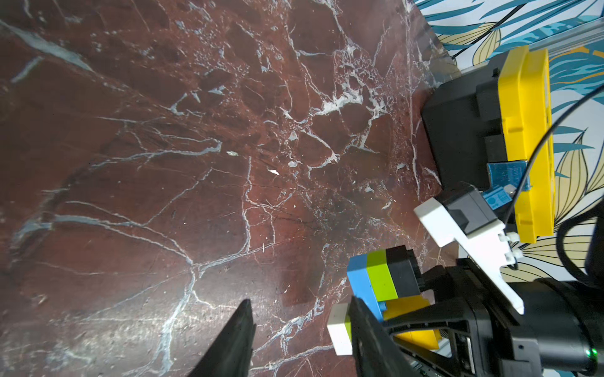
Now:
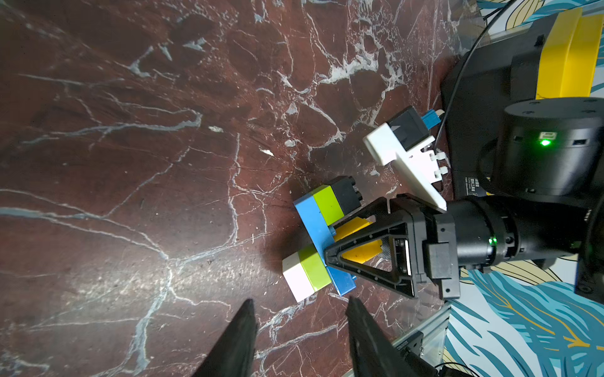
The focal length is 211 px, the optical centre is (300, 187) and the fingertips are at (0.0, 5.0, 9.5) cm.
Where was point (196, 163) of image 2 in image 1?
[217, 181]
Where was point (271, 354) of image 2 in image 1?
[283, 366]
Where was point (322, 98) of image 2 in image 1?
[317, 126]
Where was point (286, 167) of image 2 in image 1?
[289, 184]
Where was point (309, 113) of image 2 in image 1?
[307, 139]
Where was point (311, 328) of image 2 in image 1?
[320, 341]
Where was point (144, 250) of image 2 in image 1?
[173, 255]
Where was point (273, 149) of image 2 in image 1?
[278, 169]
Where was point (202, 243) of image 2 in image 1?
[220, 250]
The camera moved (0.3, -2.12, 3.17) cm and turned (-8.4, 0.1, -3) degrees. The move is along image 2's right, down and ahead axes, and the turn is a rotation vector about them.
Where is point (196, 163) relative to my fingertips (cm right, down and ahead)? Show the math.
Match in image 1: (217, 181)
Lens distortion: small
Corrected for the turn = (217, 181) rotated by (8.4, -0.1, 3) degrees = (216, 145)
Parallax in x = 216 - 196 = 20 px
Pixels from centre = 216 - 300 = -84 px
Depth = (focal length * move right - pixels from centre * move ahead) / parallax = (211 * 0.3 - (-84) * 3.17) / 20 = (63.3 - (-266.28)) / 20 = 329.58 / 20 = 16.5 cm
Right of the camera: about -8.1 cm
Down from the camera: about -1.7 cm
From the fingertips = (right, down, depth) - fingertips = (-8.1, -1.7, 16.5) - (0.0, 5.0, 9.5) = (-8.1, -6.7, 7.0) cm
Would closing now pinch that exact spot? no
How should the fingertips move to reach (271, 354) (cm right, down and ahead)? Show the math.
Match in image 1: (283, 366)
Lens distortion: small
Corrected for the turn = (283, 366) rotated by (8.4, -0.1, 3) degrees = (277, 317)
Parallax in y = 317 - 354 = -37 px
Pixels from centre = 317 - 187 = 130 px
Depth = (focal length * move down - pixels from centre * move ahead) / parallax = (211 * (-2.12) - 130 * 3.17) / (-37) = (-447.32 - 412.1) / (-37) = -859.42 / (-37) = 23.2 cm
Right of the camera: about -3.1 cm
Down from the camera: about 17.2 cm
From the fingertips = (right, down, depth) - fingertips = (-3.1, 17.2, 23.2) - (0.0, 5.0, 9.5) = (-3.1, 12.2, 13.7) cm
Would closing now pinch that exact spot? no
